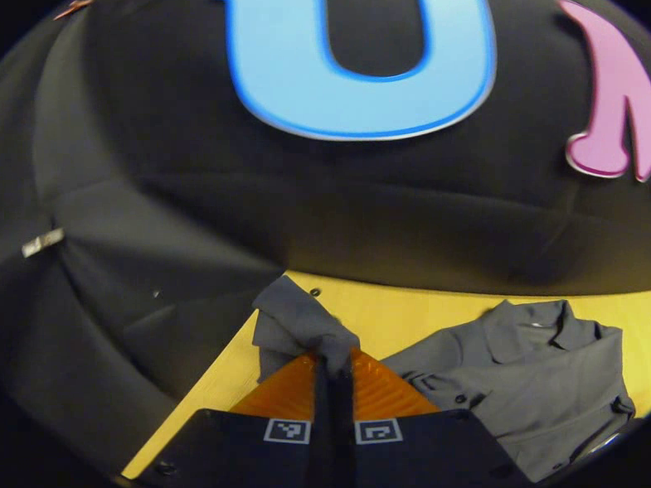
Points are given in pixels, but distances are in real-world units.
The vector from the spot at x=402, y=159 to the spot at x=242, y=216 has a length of 0.284 m.
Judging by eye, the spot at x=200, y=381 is 0.339 m from the camera.
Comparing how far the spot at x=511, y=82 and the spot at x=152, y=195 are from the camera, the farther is the spot at x=152, y=195.
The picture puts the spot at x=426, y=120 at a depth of 0.235 m.
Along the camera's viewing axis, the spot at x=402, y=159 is 0.281 m out.
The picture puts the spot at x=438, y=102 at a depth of 0.216 m.
